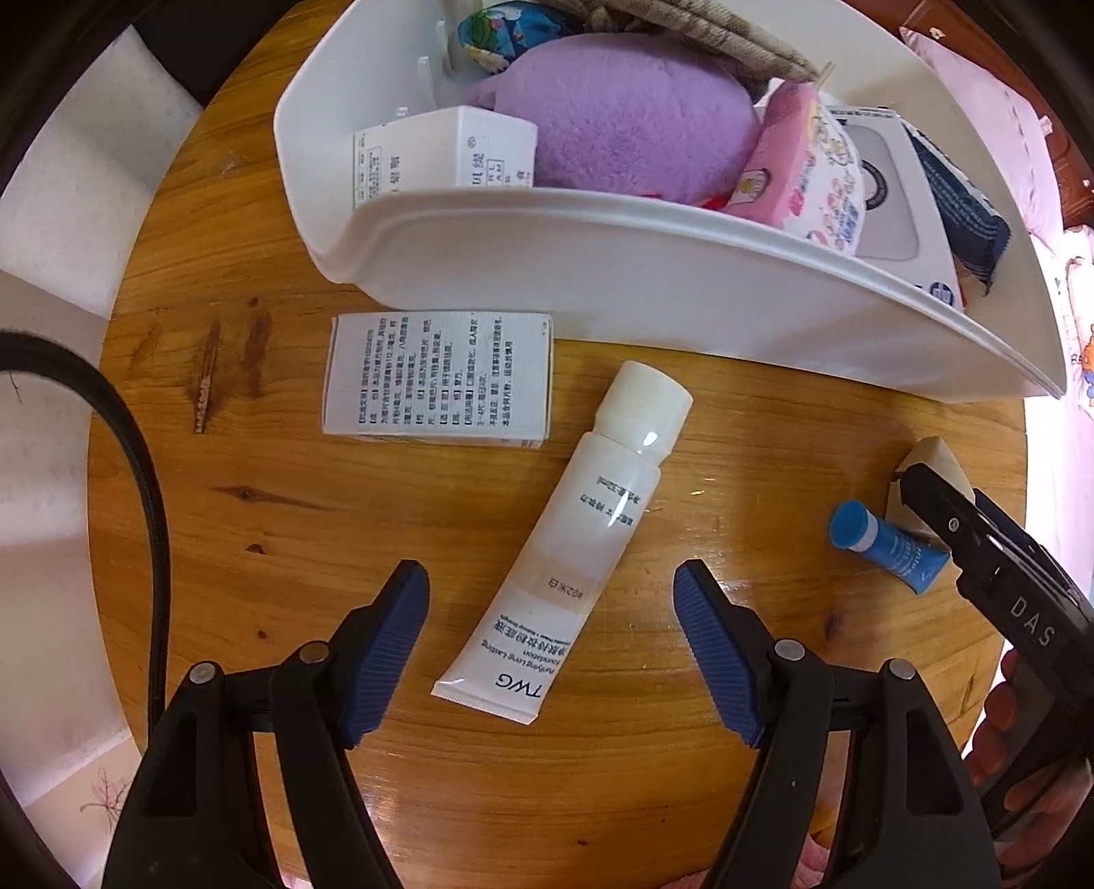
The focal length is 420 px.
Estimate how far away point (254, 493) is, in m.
0.129
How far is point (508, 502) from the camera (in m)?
0.139
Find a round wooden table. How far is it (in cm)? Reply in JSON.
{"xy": [274, 548], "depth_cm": 12.8}
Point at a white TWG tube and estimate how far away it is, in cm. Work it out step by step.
Location: (575, 541)
Opposite edges: (535, 526), (612, 572)
Apparent size = √((612 − 535)² + (572 − 526)²) = 90 px
Actual size ≈ 2.9 cm
Distance from the camera = focal length × actual size / apparent size = 420 × 2.9 / 90 = 13.5 cm
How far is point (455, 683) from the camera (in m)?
0.124
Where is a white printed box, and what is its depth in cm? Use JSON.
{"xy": [438, 380], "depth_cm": 12.7}
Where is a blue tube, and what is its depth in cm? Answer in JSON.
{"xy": [889, 548], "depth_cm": 13.6}
